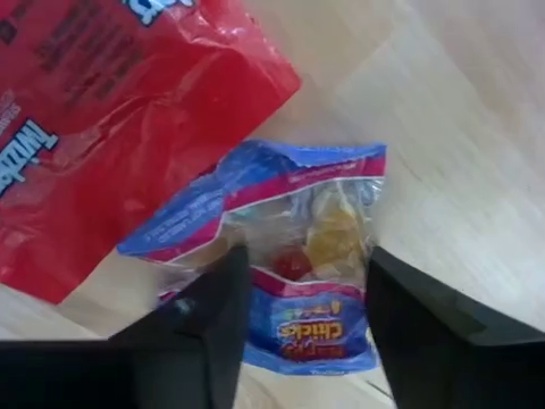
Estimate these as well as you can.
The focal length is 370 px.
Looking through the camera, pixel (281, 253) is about 9.8 cm away.
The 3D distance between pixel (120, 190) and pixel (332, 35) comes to 5.8 cm.
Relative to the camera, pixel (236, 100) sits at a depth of 7.6 cm.
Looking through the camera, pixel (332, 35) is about 7.9 cm away.
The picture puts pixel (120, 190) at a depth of 8.5 cm.
